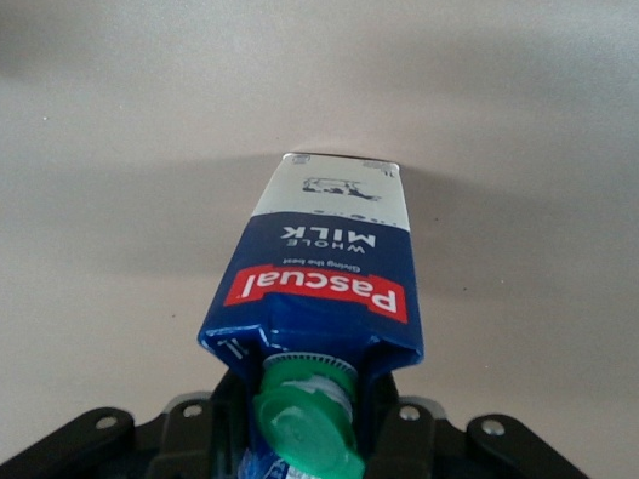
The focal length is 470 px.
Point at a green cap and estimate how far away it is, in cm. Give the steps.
Location: (304, 426)
Opposite edges: (262, 432), (349, 421)
Apparent size = sqrt((349 - 262)^2 + (432 - 421)^2) = 88 px
Physical size: about 2.5 cm
Depth = focal length * physical size / apparent size = 470 * 2.5 / 88 = 13.4 cm
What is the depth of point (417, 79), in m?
0.286
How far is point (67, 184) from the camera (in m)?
0.316
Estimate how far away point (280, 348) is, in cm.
13.4
